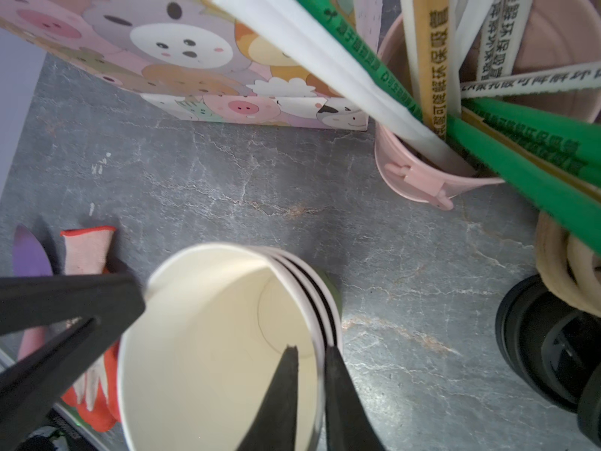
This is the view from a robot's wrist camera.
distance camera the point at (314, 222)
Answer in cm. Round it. 25
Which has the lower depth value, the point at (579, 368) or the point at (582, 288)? point at (582, 288)
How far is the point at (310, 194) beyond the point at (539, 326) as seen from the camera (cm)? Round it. 8
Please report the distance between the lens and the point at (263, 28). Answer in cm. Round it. 7
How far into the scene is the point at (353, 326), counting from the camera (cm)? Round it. 24
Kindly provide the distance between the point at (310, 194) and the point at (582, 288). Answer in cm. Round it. 20
